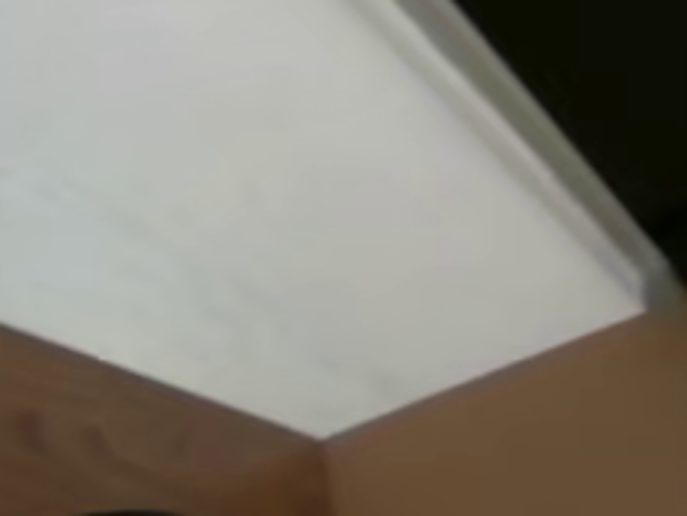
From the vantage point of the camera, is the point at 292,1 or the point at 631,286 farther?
the point at 631,286

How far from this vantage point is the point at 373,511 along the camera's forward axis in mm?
1037

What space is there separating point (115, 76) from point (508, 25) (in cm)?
33.4

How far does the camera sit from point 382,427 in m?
1.066

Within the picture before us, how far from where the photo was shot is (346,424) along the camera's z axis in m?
1.074

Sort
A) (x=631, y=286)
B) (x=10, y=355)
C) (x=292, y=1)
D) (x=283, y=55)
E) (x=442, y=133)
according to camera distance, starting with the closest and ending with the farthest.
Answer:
(x=292, y=1), (x=283, y=55), (x=442, y=133), (x=10, y=355), (x=631, y=286)

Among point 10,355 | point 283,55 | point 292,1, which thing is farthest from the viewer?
point 10,355

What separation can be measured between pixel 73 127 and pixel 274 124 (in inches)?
4.68

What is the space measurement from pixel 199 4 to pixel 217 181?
15.5cm

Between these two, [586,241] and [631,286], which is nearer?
[586,241]

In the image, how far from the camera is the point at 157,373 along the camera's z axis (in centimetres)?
84.8

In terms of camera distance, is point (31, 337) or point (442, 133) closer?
point (442, 133)

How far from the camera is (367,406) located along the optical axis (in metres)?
1.042

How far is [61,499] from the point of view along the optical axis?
26.88 inches

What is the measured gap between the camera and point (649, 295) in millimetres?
971

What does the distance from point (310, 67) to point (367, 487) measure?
609 millimetres

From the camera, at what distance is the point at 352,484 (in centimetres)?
105.9

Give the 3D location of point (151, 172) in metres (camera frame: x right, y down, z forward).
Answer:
(-0.117, -0.053, 0.592)

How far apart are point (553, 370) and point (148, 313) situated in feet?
1.424

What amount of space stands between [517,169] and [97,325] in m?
0.325

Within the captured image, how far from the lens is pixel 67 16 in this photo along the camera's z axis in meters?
0.464

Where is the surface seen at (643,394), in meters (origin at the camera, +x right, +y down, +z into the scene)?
(0.260, 0.125, 0.954)

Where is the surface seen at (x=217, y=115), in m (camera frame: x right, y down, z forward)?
(-0.073, -0.081, 0.561)
